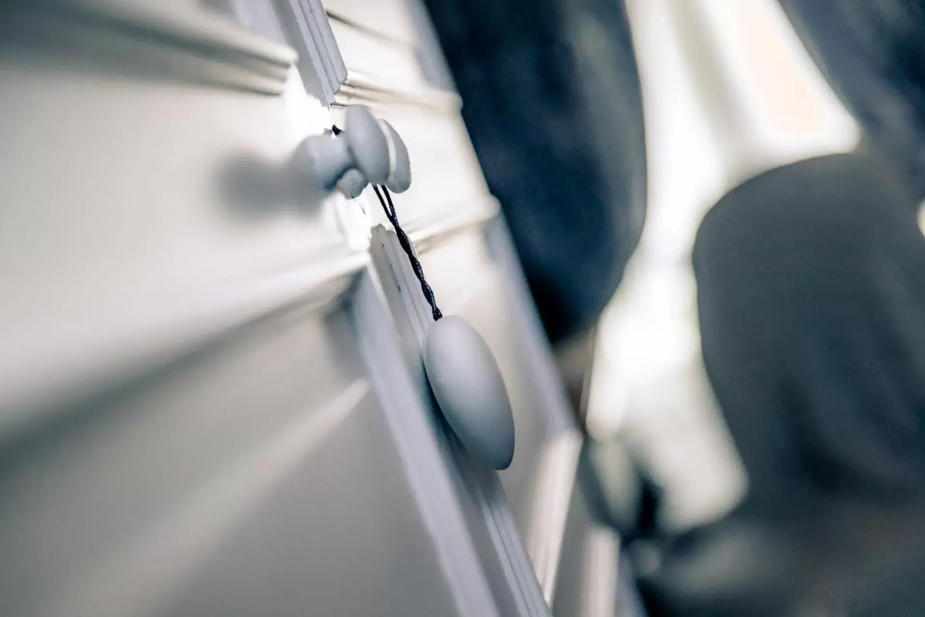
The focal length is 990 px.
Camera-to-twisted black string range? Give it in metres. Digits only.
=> 0.323
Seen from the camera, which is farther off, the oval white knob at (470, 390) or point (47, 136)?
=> oval white knob at (470, 390)
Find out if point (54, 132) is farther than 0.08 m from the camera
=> Yes
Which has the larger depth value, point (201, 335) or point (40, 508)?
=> point (201, 335)
